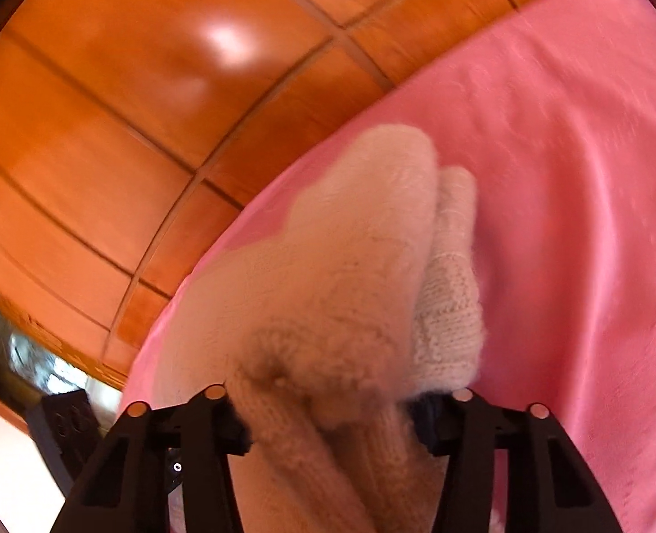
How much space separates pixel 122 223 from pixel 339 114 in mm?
560

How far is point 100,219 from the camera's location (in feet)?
1.695

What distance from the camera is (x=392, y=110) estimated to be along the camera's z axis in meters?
0.350

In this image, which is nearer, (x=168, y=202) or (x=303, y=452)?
(x=303, y=452)

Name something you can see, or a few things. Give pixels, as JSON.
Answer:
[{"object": "pink blanket", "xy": [584, 197]}]

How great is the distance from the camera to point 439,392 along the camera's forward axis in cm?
8.3

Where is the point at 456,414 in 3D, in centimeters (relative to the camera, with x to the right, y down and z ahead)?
(4.0, 4.6, 7.1)

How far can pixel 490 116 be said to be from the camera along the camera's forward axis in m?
0.203

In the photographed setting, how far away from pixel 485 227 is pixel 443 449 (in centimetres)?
13.6

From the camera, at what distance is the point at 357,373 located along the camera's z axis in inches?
2.93

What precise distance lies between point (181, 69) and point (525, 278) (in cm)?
57.4

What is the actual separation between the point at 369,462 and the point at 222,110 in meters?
0.553

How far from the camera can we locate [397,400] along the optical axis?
0.264 ft

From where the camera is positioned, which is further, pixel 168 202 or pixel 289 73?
pixel 168 202

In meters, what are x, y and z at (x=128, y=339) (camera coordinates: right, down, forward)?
(-0.761, 0.269, 0.832)

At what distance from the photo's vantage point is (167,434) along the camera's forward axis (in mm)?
62

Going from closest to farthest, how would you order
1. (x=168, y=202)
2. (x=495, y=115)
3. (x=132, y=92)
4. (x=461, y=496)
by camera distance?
(x=461, y=496), (x=495, y=115), (x=132, y=92), (x=168, y=202)

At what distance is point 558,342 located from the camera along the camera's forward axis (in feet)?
0.289
